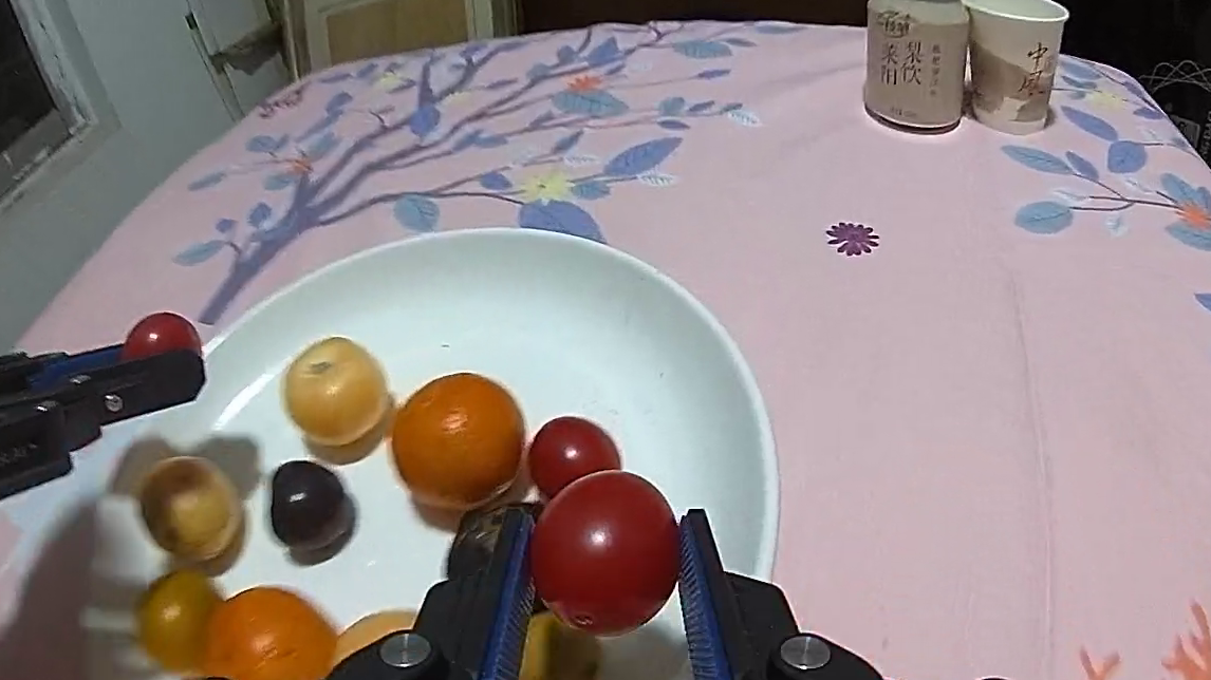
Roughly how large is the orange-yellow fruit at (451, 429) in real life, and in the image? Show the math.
True span ≈ 4.1 cm
Edge pixels: (423, 387), (494, 495)
Span in pixels = √((494 - 423)² + (495 - 387)²) = 129 px
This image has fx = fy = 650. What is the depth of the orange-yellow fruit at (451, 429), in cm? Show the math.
Distance = focal length · true span / span in pixels = 650 · 4.1 / 129 = 20.7 cm
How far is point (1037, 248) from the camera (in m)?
0.269
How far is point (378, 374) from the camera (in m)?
0.234
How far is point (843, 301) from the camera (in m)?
0.268
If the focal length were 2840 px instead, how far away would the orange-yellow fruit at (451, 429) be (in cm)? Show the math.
Distance = focal length · true span / span in pixels = 2840 · 4.1 / 129 = 90.3 cm
